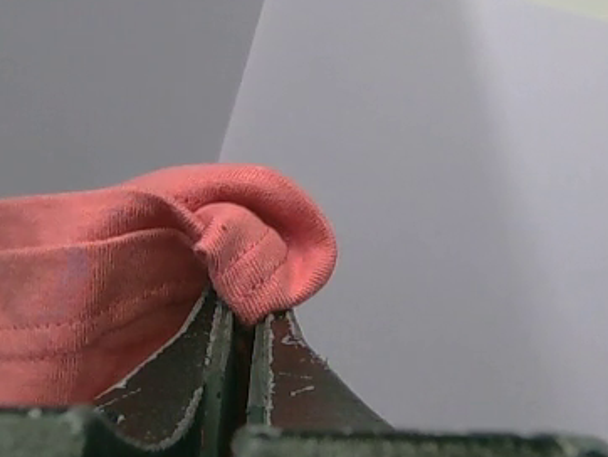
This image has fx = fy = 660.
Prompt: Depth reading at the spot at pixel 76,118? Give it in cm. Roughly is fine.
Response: The spot at pixel 76,118 sits about 67cm away.

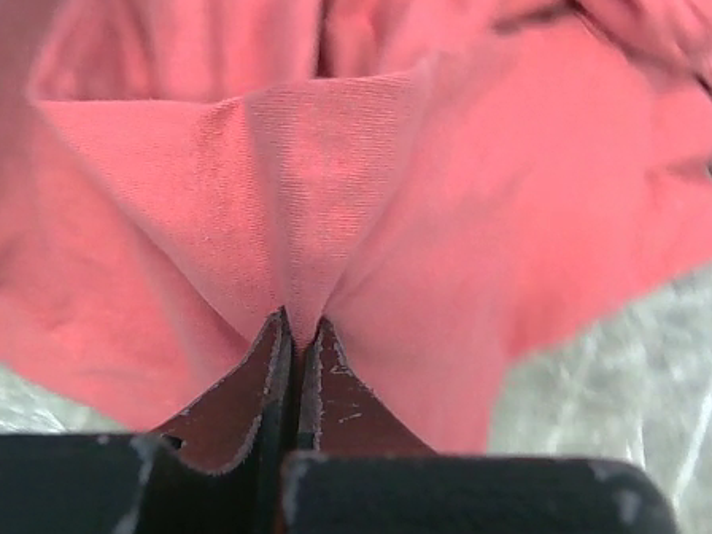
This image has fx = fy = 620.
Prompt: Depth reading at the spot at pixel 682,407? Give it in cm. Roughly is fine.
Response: The spot at pixel 682,407 sits about 32cm away.

